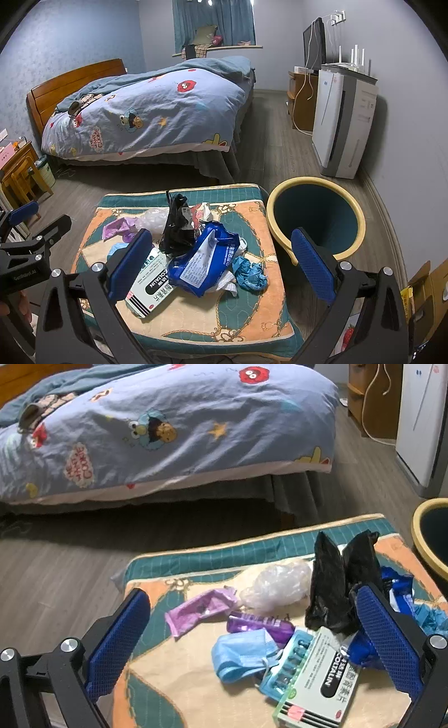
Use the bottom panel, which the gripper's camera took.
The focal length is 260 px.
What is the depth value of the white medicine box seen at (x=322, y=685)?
24.8 cm.
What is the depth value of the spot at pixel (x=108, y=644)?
8.2 cm.
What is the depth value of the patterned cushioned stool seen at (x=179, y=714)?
27.6 cm.
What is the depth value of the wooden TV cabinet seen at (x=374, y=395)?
107.6 cm.
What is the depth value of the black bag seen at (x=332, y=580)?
29.6 cm.
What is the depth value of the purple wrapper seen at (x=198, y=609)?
37.9 cm.
